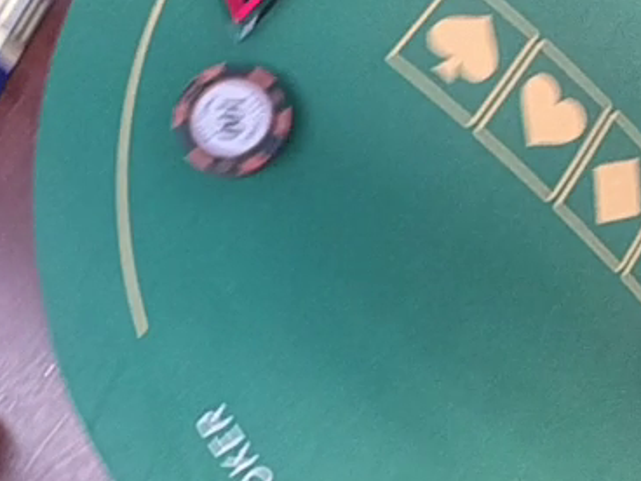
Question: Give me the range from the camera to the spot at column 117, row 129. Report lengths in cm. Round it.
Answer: approx. 21 centimetres

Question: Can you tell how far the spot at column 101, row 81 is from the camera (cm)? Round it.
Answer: approx. 21 centimetres

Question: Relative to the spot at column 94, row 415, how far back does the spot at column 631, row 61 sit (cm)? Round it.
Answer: approx. 4 centimetres

